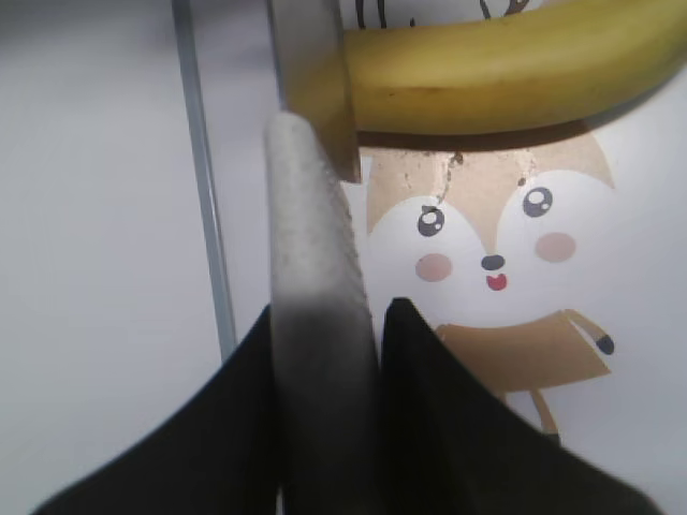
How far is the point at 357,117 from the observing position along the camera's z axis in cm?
18.5

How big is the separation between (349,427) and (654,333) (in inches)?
5.58

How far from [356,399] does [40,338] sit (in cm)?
21.8

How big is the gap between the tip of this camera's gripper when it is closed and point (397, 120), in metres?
0.091

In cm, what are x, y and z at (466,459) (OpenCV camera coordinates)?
(1.5, 2.7, 6.5)

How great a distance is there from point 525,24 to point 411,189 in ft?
0.224

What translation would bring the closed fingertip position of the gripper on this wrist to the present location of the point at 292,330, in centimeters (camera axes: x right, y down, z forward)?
(-0.8, -0.9, -2.7)

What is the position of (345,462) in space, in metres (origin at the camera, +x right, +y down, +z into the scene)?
(0.000, 0.036, 0.084)

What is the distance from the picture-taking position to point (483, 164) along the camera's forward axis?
0.644 feet

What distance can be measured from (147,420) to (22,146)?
14.2cm

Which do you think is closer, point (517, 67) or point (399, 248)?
point (517, 67)

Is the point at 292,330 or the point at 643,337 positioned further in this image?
the point at 643,337

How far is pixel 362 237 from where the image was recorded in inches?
8.18

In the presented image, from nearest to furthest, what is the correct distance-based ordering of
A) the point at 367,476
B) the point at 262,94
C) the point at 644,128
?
1. the point at 367,476
2. the point at 644,128
3. the point at 262,94

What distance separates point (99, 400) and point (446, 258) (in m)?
0.170

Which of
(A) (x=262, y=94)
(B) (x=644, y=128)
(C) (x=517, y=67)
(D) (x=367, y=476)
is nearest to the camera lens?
(D) (x=367, y=476)

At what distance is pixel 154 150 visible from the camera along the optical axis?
0.768 feet

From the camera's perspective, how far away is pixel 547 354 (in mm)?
190

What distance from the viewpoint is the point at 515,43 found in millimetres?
164

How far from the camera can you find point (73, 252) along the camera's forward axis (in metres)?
0.246

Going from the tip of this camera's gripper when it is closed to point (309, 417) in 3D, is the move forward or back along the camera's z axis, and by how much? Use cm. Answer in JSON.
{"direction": "back", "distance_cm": 3.4}

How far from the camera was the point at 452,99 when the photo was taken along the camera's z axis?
0.561ft

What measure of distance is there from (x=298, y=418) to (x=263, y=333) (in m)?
0.020

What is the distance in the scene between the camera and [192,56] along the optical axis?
0.752ft

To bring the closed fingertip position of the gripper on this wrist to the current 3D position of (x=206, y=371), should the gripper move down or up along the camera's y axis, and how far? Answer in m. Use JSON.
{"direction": "down", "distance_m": 0.033}

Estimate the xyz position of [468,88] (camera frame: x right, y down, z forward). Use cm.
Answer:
(3.9, -4.7, 16.8)

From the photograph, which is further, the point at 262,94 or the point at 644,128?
the point at 262,94
